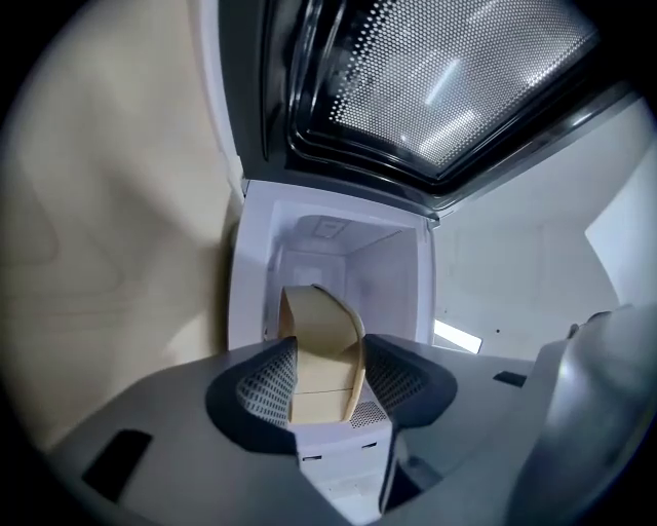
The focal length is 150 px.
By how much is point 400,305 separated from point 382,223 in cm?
11.5

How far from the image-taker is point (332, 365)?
0.091m

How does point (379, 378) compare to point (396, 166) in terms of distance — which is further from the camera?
point (396, 166)

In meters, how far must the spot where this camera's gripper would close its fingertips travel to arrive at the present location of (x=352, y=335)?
0.016

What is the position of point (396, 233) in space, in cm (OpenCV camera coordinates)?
(10.0, -4.2, 21.9)

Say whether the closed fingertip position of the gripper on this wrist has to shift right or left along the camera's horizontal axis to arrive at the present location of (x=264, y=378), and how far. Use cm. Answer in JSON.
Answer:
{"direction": "left", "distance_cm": 3.6}

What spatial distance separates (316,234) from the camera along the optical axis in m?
0.335

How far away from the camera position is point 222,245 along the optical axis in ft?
0.442

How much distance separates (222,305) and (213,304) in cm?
2.1

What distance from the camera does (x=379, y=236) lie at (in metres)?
0.246

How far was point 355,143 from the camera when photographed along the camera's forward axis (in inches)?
4.14

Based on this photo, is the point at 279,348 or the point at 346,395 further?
the point at 346,395

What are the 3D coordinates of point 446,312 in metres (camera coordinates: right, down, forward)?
(1.928, 0.849, 2.150)

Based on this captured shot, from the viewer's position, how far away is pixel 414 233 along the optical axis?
0.189 meters

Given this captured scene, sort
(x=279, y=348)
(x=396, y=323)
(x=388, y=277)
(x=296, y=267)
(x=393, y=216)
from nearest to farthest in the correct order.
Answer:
(x=279, y=348) < (x=393, y=216) < (x=396, y=323) < (x=388, y=277) < (x=296, y=267)

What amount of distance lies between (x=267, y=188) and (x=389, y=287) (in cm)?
21.4

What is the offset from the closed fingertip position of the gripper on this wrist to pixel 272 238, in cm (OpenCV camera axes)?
(-6.5, -7.6, 3.9)

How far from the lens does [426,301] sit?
175 mm

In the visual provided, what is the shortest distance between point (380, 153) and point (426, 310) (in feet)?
0.603

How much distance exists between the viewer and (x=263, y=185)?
139mm

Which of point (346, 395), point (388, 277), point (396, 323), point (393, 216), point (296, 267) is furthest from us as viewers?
point (296, 267)

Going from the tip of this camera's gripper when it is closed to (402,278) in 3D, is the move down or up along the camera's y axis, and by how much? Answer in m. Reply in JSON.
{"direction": "up", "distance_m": 0.029}

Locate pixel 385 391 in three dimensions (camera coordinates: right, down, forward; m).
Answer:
(0.030, 0.070, 0.066)

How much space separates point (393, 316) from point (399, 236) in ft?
0.389

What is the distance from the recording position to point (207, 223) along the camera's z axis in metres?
0.104

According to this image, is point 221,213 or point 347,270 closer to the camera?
point 221,213
